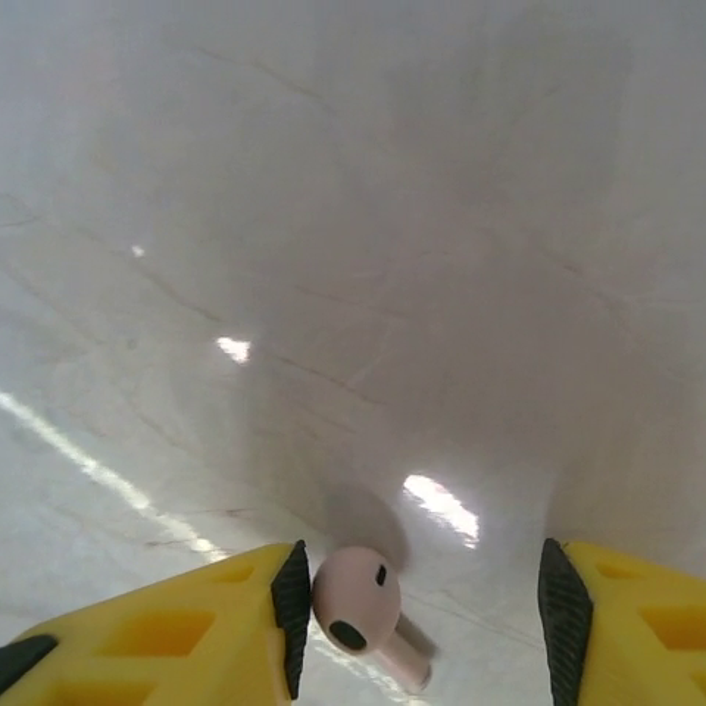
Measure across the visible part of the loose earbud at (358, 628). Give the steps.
Actual size ≈ 1.2 cm
Opposite edges: (332, 642), (401, 608)
Size in pixels = √((401 − 332)² + (642 − 608)²) = 77 px
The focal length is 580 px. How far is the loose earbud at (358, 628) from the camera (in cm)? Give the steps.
Depth = focal length × actual size ÷ size in pixels = 580 × 1.2 ÷ 77 = 9.0 cm
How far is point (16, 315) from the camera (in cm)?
9.0
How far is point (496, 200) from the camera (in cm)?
7.5
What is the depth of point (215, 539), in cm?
10.2
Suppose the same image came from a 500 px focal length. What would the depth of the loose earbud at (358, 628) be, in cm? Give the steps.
Depth = focal length × actual size ÷ size in pixels = 500 × 1.2 ÷ 77 = 7.8 cm
